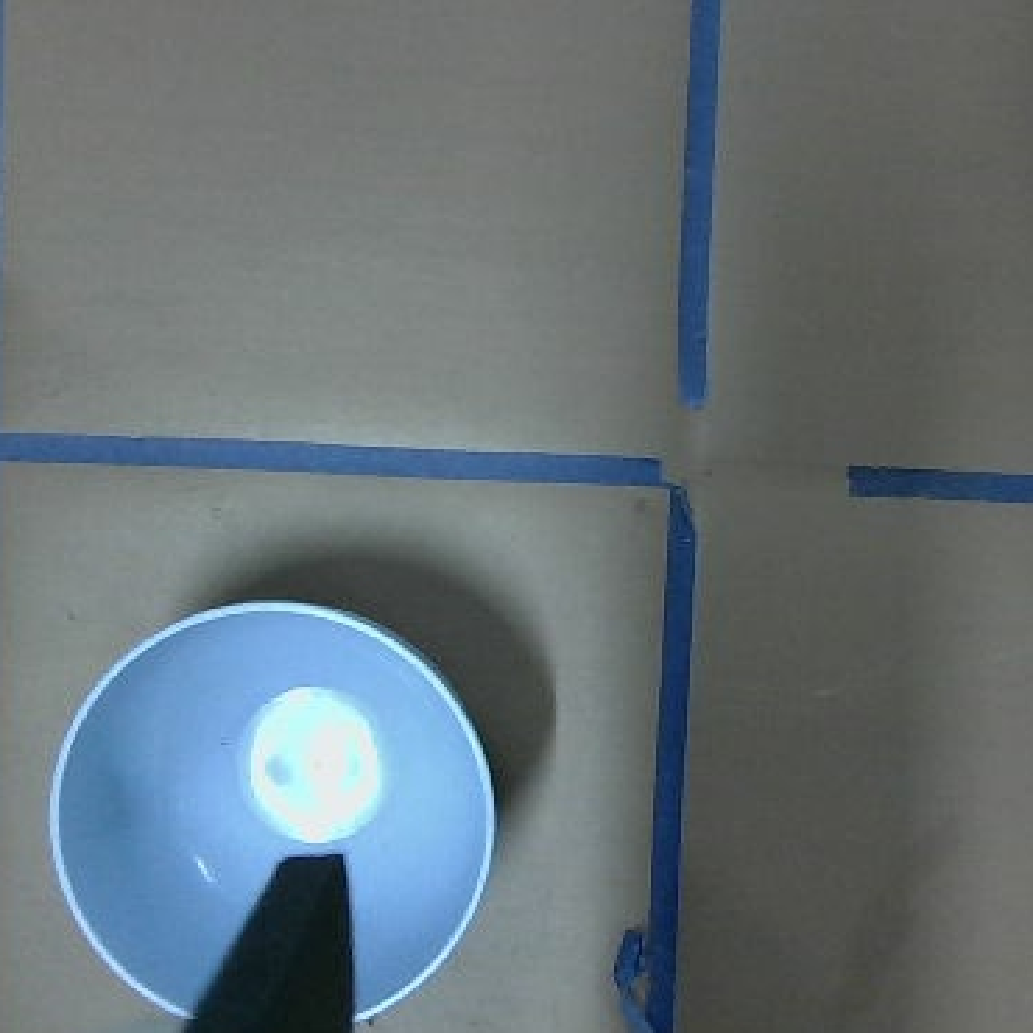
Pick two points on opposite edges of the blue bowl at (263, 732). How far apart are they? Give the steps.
Real span ~ 13.6 cm
Opposite edges: (51, 806), (492, 813)
Apparent span = sqrt((492 - 51)**2 + (813 - 806)**2) = 441 px
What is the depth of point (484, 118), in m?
0.436
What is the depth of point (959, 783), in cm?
45.1
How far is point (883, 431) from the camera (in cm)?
44.3
